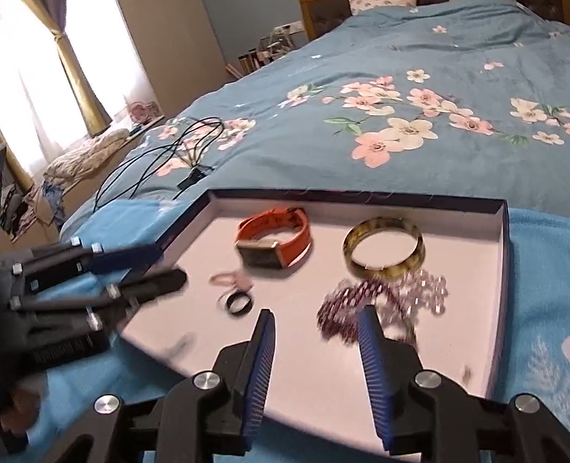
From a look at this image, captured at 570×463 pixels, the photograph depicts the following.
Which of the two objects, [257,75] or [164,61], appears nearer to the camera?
[257,75]

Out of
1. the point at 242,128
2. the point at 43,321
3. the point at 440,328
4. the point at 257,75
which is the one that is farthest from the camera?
the point at 257,75

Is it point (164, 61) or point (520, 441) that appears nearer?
point (520, 441)

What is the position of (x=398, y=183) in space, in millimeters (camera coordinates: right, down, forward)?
(153, -66, 435)

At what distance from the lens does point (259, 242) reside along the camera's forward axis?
0.269 metres

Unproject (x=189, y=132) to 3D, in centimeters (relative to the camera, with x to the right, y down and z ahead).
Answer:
(-32.1, -32.9, 105.7)

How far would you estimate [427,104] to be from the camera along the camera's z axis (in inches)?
24.60

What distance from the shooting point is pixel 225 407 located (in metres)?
0.074

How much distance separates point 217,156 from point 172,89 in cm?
197.3

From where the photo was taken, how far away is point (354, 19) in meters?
1.632

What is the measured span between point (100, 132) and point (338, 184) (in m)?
2.427

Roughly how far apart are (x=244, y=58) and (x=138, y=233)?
2.309m

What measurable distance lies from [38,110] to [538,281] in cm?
276.8

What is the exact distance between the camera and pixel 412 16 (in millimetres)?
1415

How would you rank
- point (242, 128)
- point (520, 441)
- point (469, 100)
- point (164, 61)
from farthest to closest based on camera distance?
point (164, 61) > point (242, 128) > point (469, 100) > point (520, 441)

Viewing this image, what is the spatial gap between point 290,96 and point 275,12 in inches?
72.98

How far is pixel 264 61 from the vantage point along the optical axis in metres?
2.307

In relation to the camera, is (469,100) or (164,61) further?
(164,61)

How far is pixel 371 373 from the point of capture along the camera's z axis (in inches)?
3.57

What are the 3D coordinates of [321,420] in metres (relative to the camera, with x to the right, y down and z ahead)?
(0.019, 0.106, 0.166)

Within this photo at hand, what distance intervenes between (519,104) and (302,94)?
1.750ft

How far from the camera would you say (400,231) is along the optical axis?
0.260m

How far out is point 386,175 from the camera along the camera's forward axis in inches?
17.65
